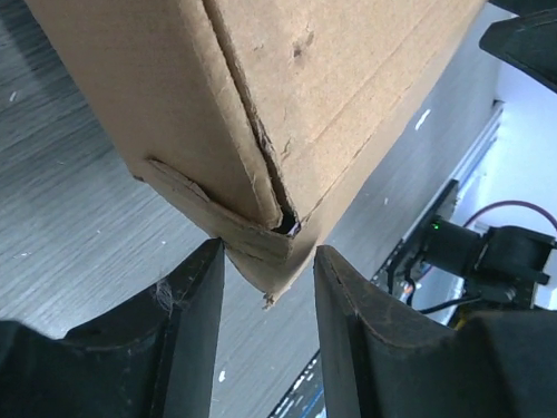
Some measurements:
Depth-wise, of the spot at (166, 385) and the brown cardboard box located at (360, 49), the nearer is the spot at (166, 385).
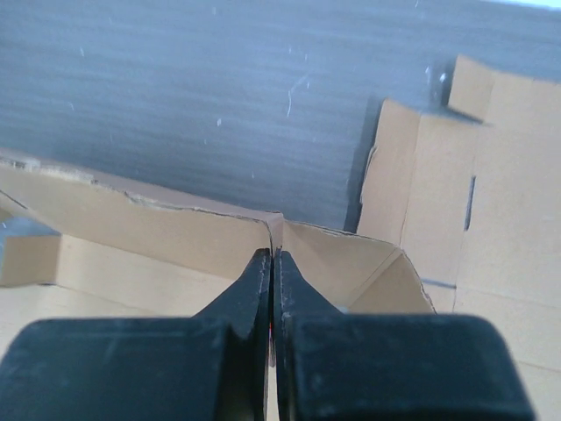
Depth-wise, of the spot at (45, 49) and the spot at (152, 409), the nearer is the spot at (152, 409).
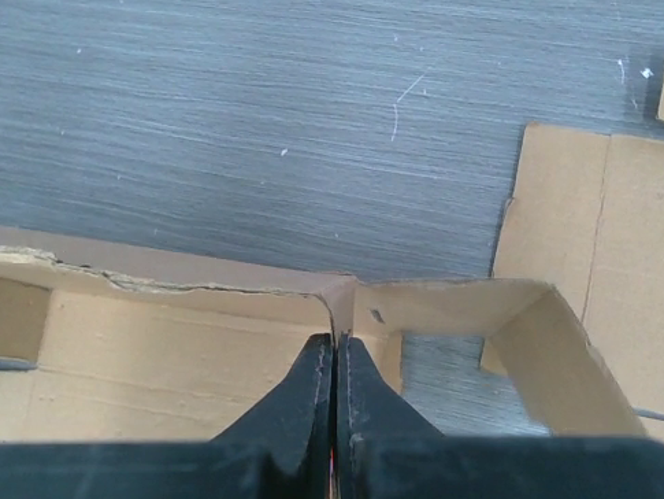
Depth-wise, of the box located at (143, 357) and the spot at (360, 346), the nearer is the spot at (360, 346).
